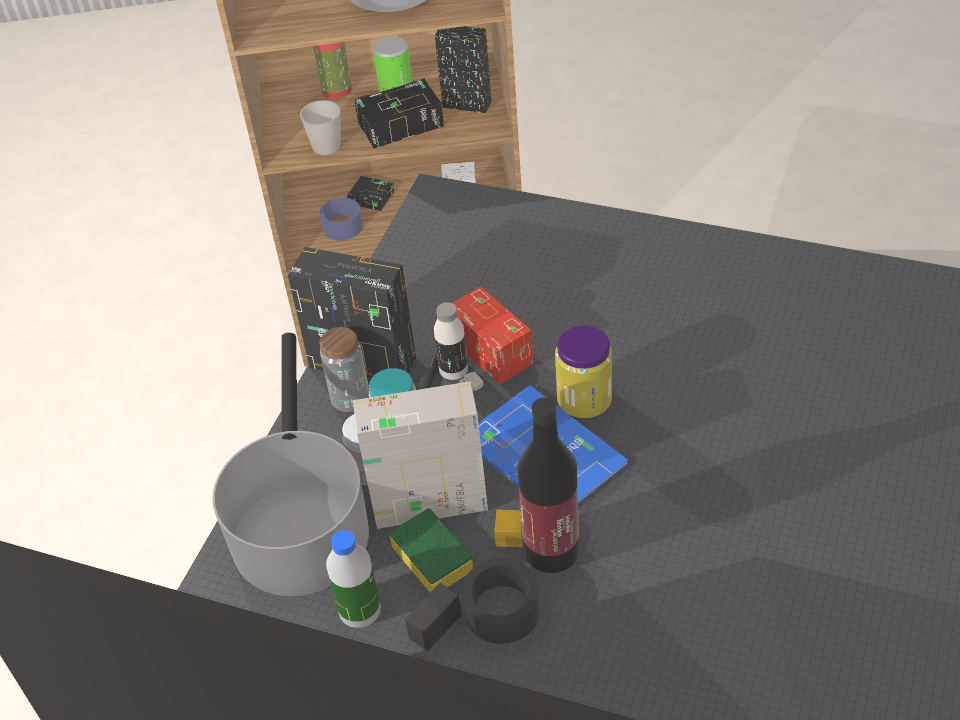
Q1. What's the distance from my viewpoint to the box at (433, 617) in m? Leave out the unit.
A1. 1.76

Q2. What's the distance from my viewpoint to the cube at (508, 528) in m? Leave out the unit.
A2. 1.86

Q3. What is the depth value of the point at (472, 445) in m? Leave out the unit.
A3. 1.82

Q4. Is the jar at (343, 368) more distant from the camera than 1 meter?
A4. yes

Q5. What's the depth to the point at (3, 68) in m? Leave out the unit.
A5. 4.14

Q6. The box at (433, 617) and the point at (315, 582): distance in m? Leave out the unit.
A6. 0.18

Q7. Depth to the point at (467, 339), please. I need it in m. Leave out the unit.
A7. 2.11

Q8. delta depth the point at (511, 133) vs the point at (743, 384) in m? Leave out the unit.
A8. 0.74

